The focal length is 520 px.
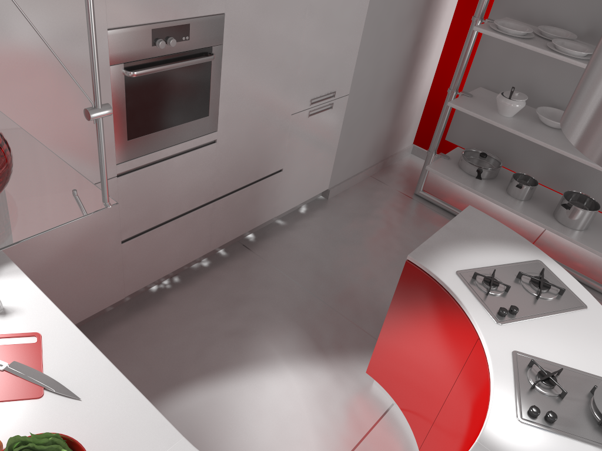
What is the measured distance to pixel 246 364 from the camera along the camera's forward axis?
2.69 m

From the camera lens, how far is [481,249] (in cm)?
230

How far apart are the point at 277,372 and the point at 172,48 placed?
1.64 meters

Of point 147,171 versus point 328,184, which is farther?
point 328,184

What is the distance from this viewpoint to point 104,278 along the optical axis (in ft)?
8.57

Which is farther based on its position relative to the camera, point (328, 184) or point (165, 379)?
point (328, 184)

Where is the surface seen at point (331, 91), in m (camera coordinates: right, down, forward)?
(0.20, -0.86, 3.37)

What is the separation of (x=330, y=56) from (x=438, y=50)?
155 cm

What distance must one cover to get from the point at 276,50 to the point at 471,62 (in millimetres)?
2160

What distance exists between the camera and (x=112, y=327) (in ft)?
9.01

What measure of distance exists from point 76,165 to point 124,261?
665 mm

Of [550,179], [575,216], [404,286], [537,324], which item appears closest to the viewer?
[537,324]

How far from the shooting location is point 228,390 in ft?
8.37

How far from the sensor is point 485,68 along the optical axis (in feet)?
12.7

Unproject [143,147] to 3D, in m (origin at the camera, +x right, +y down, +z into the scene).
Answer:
(-0.72, -0.36, 2.39)

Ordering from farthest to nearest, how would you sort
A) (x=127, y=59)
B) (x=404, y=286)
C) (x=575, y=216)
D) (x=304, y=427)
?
(x=575, y=216) → (x=304, y=427) → (x=404, y=286) → (x=127, y=59)

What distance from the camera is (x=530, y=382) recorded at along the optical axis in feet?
5.64

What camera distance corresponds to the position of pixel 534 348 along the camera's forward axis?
1.86 meters

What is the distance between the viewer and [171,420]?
7.80 feet

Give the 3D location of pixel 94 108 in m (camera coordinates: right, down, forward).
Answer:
(-0.32, -0.18, 0.82)

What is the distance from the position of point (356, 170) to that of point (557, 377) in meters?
2.69

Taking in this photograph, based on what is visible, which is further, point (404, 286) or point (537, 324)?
point (404, 286)

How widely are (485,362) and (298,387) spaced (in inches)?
43.2
